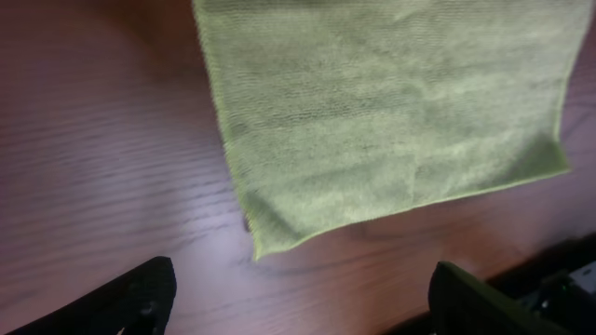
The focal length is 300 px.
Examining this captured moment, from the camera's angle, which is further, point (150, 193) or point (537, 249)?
point (537, 249)

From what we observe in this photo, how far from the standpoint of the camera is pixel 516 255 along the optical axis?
0.366 meters

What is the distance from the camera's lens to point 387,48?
0.657 feet

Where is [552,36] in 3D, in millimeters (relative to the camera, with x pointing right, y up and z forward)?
(207, 108, 246)

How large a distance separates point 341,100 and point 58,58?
0.155 m

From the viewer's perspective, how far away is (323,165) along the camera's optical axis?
21.9cm

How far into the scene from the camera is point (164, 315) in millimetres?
92

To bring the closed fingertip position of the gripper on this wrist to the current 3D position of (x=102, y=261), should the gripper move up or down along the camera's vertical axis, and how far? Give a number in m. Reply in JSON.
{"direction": "down", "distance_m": 0.026}

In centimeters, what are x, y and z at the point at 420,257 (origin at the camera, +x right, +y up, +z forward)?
(12.0, -8.9, 30.1)

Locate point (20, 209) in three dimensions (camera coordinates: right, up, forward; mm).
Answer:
(-153, -23, 164)

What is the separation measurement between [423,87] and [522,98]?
11.3 cm

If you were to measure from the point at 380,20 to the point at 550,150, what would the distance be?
236 millimetres

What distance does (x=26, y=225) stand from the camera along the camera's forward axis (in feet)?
0.549

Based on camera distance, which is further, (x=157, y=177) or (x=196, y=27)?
(x=157, y=177)

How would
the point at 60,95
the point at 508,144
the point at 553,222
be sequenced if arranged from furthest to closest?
the point at 553,222 > the point at 508,144 > the point at 60,95

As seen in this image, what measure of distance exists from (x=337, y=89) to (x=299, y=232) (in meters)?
0.111

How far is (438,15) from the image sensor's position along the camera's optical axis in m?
0.203

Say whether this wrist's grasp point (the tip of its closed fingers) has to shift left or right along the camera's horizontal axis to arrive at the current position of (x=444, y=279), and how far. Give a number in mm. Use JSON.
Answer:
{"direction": "right", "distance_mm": 42}

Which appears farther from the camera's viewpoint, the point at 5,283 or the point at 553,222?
the point at 553,222

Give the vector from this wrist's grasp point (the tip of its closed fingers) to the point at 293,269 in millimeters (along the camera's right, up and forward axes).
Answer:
(-5, -50, 154)

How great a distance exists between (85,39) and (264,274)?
0.191 meters

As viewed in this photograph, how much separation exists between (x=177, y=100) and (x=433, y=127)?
0.189 metres

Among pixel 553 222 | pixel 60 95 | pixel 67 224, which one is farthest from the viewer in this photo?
pixel 553 222

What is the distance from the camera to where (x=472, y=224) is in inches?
12.22

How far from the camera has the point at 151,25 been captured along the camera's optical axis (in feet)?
0.494

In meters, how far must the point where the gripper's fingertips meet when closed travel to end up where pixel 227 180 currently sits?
0.116

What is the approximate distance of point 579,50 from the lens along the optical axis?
0.263 meters
